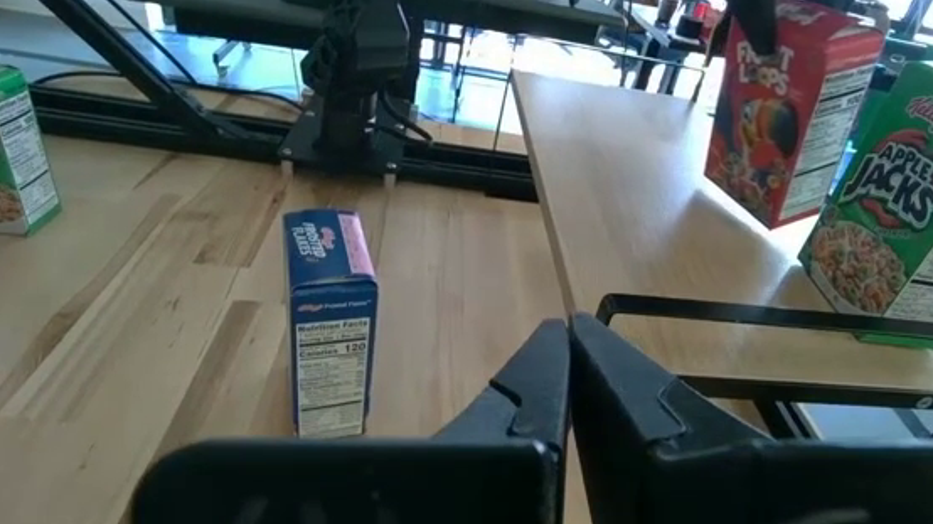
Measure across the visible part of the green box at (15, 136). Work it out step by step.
Physical size: about 12.3 cm
Edge pixels: (15, 69), (15, 233)
Apparent size = 233 - 69 = 164 px
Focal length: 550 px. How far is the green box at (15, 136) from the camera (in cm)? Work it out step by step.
Distance from the camera = focal length * physical size / apparent size = 550 * 12.3 / 164 = 41.2 cm
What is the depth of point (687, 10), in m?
2.518
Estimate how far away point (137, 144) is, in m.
0.563
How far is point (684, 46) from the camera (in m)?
2.354
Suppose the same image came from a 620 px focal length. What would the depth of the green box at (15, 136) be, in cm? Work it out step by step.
Distance from the camera = focal length * physical size / apparent size = 620 * 12.3 / 164 = 46.5 cm
